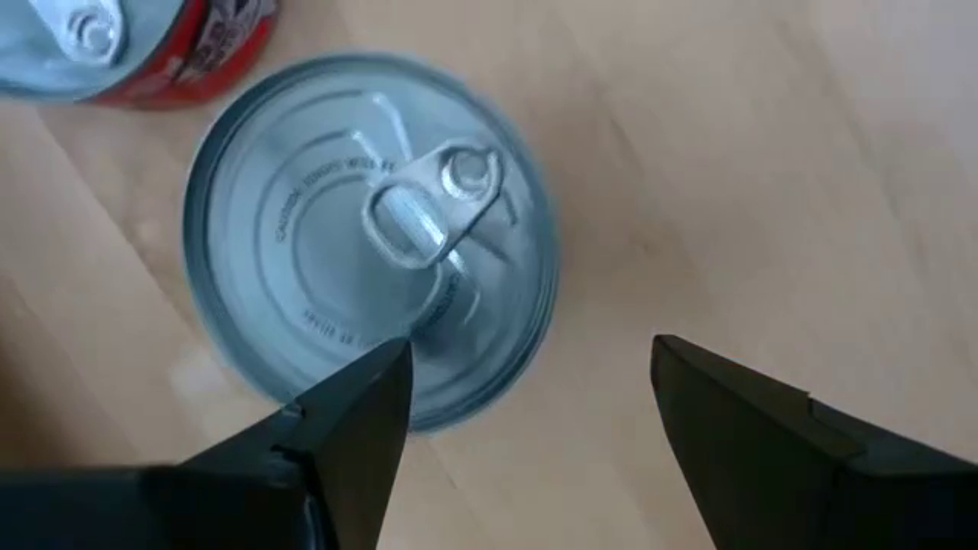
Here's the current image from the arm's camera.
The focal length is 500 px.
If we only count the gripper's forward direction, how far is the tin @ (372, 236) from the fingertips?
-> 0.008 m
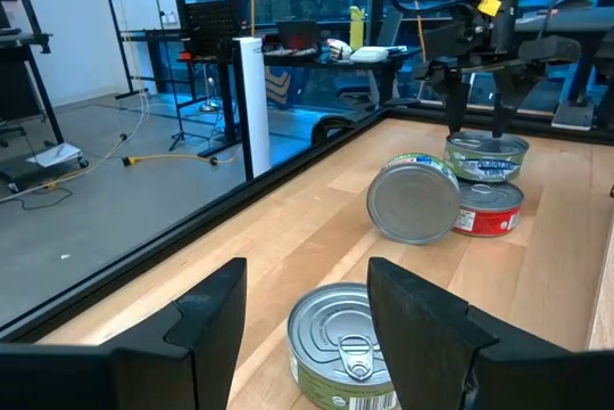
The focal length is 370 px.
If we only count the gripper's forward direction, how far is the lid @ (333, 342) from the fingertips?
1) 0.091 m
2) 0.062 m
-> 1)
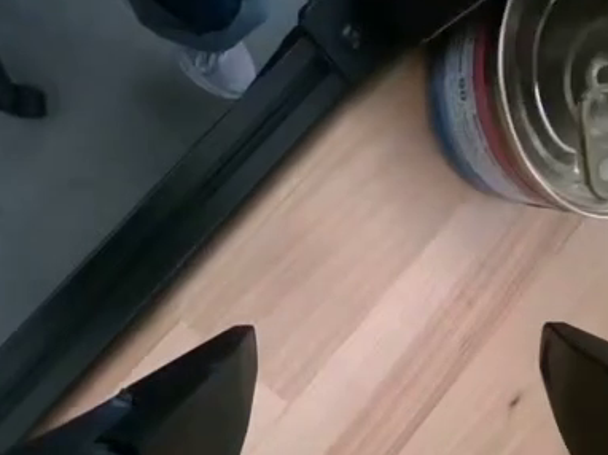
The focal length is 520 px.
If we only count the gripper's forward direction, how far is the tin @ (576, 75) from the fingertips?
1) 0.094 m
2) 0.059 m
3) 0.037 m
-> 2)
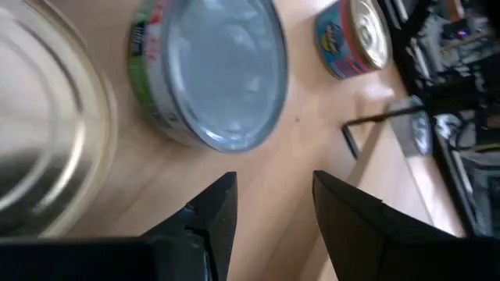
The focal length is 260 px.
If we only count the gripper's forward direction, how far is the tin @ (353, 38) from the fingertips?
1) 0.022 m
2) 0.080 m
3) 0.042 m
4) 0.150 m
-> 4)
